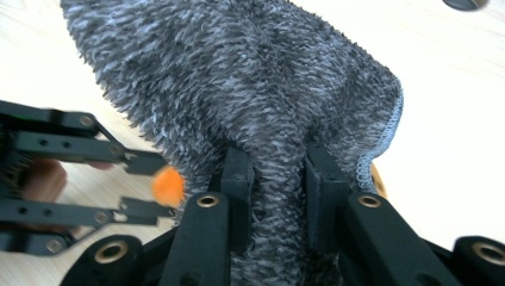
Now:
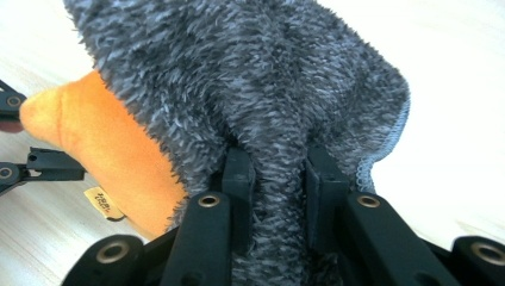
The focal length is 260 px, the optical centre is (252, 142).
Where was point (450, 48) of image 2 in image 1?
[484, 89]
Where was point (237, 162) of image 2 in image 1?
on the gripper
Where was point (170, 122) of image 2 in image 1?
moved
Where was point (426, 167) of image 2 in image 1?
[466, 201]
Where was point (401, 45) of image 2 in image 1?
[437, 87]
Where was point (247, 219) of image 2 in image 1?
on the gripper
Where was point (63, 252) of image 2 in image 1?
hidden
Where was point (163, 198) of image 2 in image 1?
hidden
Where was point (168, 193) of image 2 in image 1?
hidden
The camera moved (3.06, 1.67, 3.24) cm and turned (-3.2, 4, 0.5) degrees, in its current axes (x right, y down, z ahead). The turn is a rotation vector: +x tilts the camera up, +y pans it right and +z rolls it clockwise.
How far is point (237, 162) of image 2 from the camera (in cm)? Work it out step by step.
Same point in image 1: it moves with the camera, so can't triangulate
Depth: about 8.4 cm
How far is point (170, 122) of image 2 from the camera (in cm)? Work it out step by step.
Same point in image 1: it moved, so can't triangulate
Depth: about 8.2 cm
